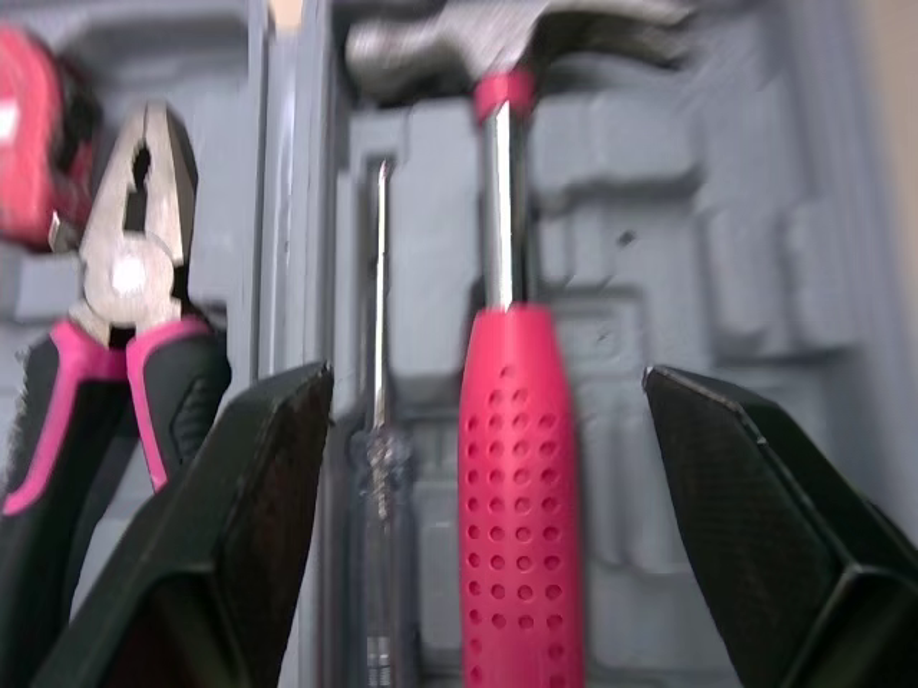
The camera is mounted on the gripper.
**Range to the grey plastic tool case? Roughly is fine. Tell me briefly.**
The depth of the grey plastic tool case is 12 centimeters.

**I need the length of the thin metal shaft @ (505, 240). Roughly is fine. Tell me briefly.**
End to end, the thin metal shaft @ (505, 240) spans about 4 centimeters.

